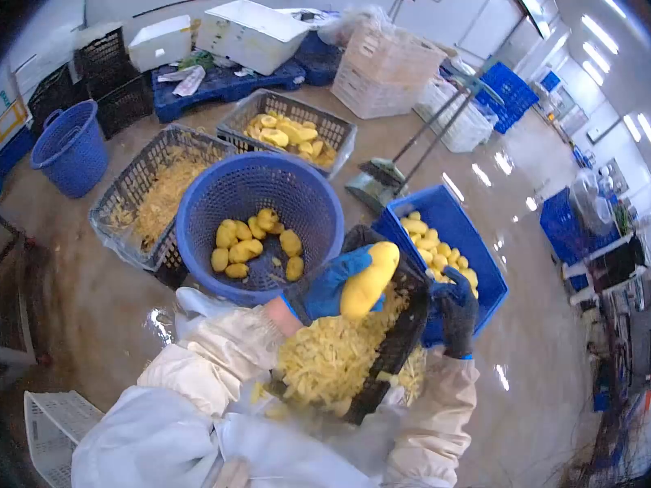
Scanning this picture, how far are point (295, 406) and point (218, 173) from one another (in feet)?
2.20

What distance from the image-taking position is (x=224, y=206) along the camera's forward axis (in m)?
0.82

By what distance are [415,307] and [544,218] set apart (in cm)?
208.1

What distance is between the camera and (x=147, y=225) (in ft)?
2.79

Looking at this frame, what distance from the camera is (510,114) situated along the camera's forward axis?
2.10 metres

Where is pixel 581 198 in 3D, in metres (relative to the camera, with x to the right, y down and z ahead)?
(2.172, -0.449, 1.233)

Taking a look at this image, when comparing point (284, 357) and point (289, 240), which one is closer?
point (284, 357)

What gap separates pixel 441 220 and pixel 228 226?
946mm

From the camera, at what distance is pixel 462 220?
1.04m

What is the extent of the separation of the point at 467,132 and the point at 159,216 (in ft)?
6.67

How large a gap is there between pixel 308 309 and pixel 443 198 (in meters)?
0.96

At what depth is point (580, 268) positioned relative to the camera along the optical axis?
130.7 centimetres

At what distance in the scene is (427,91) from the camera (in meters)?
1.62

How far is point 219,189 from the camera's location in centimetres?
74.1

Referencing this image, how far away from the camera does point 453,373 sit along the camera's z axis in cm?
34.3

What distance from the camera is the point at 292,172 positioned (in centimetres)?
78.7

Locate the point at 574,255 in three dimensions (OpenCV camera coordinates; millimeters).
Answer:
(2211, 46, 1371)

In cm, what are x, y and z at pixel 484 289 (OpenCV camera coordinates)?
(73.7, 20.0, 97.3)

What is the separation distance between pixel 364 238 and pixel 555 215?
2234 millimetres

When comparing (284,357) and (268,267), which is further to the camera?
(268,267)

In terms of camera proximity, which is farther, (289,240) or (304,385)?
(289,240)
